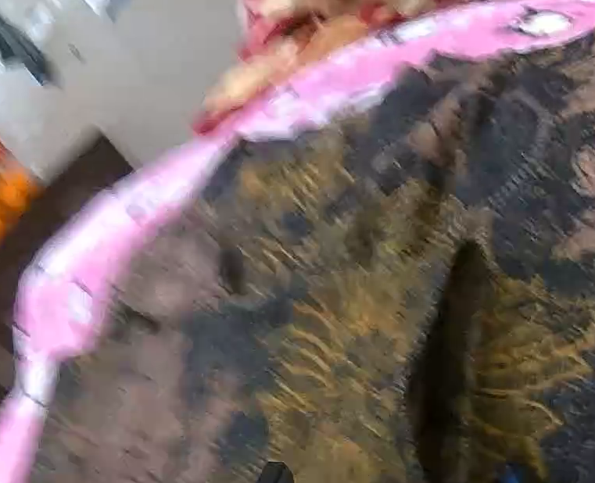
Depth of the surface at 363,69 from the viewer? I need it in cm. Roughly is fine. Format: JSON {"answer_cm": 33}
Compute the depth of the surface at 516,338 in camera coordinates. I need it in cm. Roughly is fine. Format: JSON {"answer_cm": 11}
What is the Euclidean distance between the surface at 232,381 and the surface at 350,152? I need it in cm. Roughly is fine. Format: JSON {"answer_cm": 11}
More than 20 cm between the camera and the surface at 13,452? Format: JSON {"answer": true}
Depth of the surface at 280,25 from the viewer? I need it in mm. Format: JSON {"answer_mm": 582}
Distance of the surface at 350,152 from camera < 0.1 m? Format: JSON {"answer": false}
